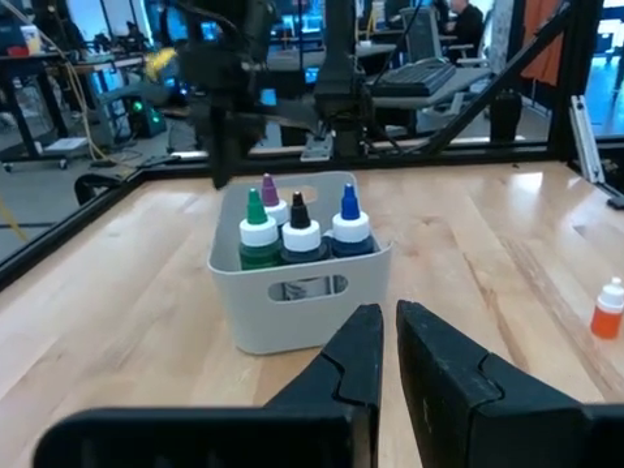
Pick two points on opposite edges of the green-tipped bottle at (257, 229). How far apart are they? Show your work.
Actual size: about 2.6 cm
Edges: (240, 229), (276, 229)
Size in the image = 276 - 240 = 36 px
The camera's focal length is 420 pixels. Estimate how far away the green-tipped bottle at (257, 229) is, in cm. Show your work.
Depth = focal length * actual size / size in the image = 420 * 2.6 / 36 = 30.3 cm
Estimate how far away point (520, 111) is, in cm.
77.1
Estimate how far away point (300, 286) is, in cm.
30.5
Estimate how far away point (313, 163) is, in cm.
74.0
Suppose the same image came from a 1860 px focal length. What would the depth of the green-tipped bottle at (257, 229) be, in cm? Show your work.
Depth = focal length * actual size / size in the image = 1860 * 2.6 / 36 = 134.3 cm
